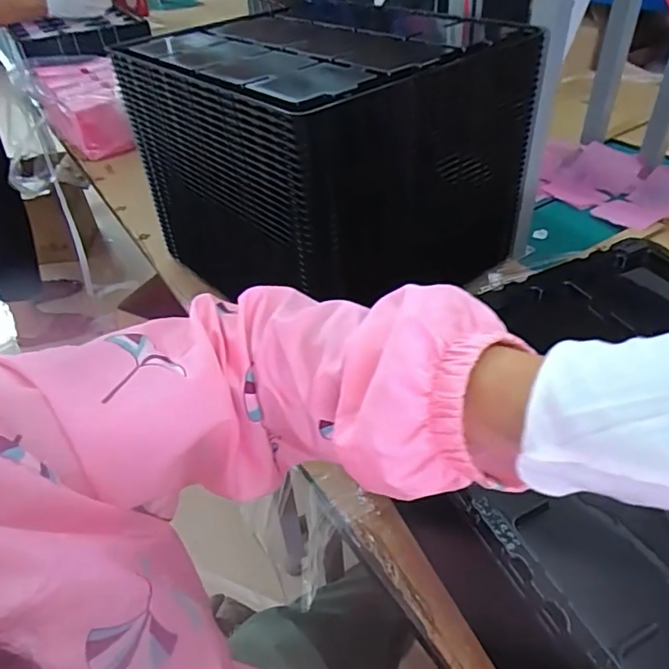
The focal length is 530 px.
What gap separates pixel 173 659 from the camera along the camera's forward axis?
0.24 meters

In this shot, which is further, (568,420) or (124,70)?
(124,70)

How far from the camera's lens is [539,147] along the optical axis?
0.65 m

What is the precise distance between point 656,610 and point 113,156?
3.660 feet

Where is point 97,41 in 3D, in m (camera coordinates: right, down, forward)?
(-0.598, -0.741, 1.341)

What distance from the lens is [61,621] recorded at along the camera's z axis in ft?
0.64

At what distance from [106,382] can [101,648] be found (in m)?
0.11

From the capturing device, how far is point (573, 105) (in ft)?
3.97

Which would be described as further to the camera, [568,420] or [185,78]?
[185,78]

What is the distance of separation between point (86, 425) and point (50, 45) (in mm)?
1413

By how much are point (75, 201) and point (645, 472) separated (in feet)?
7.54

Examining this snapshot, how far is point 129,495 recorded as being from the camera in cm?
25.4

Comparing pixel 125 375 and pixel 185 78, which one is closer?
pixel 125 375

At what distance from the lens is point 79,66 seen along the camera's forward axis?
1.18 meters

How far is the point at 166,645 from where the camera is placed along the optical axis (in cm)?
23.6

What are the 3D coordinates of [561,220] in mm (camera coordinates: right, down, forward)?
(365, -184, 854)

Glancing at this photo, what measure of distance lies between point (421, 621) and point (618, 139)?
972mm

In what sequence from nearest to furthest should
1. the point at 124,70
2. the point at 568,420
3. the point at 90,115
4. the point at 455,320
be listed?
the point at 568,420 → the point at 455,320 → the point at 124,70 → the point at 90,115

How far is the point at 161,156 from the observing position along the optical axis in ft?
2.15

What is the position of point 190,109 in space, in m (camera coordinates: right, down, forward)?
(-0.144, -0.226, 0.532)

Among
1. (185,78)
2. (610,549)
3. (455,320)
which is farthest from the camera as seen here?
(185,78)

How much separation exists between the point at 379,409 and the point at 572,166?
33.40 inches

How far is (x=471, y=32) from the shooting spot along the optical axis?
648mm
